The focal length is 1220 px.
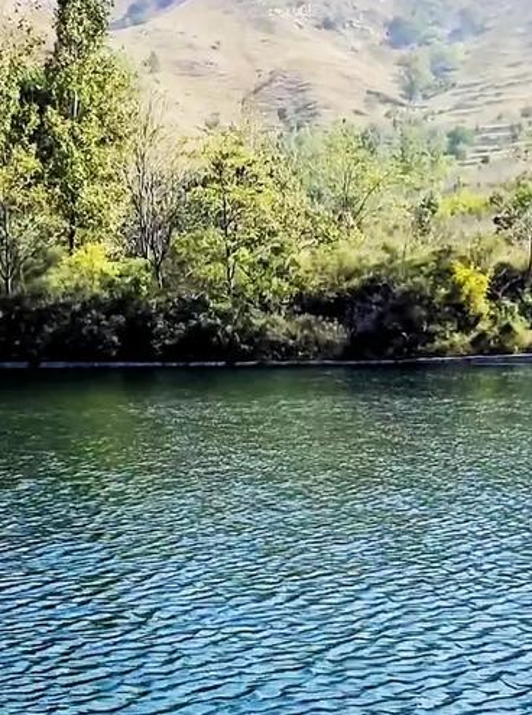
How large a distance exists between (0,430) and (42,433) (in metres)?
1.03

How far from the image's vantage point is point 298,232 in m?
40.6

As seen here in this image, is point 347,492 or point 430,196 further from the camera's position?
point 430,196

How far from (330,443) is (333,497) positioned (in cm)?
476

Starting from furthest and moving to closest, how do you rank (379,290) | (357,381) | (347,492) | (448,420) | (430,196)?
1. (430,196)
2. (379,290)
3. (357,381)
4. (448,420)
5. (347,492)

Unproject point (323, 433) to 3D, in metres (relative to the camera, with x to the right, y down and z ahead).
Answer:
(1.08, 1.44, 23.27)

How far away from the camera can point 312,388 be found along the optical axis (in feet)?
102

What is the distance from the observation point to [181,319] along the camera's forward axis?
1508 inches

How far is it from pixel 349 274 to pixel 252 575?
27.0 meters

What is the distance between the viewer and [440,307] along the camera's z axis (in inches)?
1523

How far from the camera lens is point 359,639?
1084cm

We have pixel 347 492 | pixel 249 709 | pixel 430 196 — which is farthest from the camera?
pixel 430 196

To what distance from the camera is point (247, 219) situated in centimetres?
3948

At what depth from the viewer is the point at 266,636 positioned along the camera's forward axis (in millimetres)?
10912

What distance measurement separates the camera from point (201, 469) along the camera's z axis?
19.5m

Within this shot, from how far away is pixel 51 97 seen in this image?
44205 millimetres

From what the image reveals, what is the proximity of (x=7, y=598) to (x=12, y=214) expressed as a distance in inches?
1194

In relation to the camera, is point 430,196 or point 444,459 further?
point 430,196

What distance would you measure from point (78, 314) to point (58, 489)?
21.2 meters

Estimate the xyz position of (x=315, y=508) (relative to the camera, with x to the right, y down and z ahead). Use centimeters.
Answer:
(67, 203, 1651)

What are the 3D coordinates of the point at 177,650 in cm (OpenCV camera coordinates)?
(-77, 252, 1051)

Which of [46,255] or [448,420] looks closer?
[448,420]

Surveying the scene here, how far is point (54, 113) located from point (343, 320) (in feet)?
42.7
